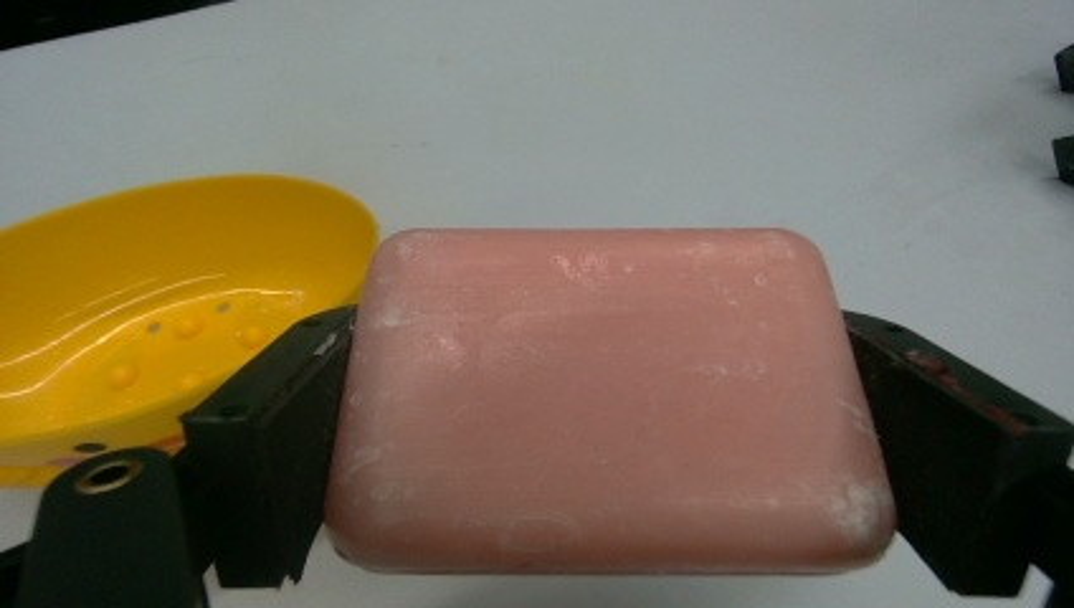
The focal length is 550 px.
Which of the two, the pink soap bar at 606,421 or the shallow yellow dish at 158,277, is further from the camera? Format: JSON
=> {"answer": "shallow yellow dish"}
